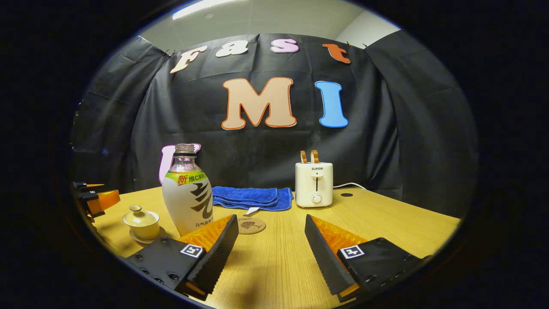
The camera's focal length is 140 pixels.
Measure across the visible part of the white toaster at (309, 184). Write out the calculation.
Actual span ≈ 14.0 cm
Endpoints: (295, 185), (333, 184)
Span in pixels = √((333 - 295)² + (185 - 184)²) = 38 px
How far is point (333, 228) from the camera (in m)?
0.111
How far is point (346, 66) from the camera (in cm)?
69.1
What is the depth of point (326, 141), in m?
0.740
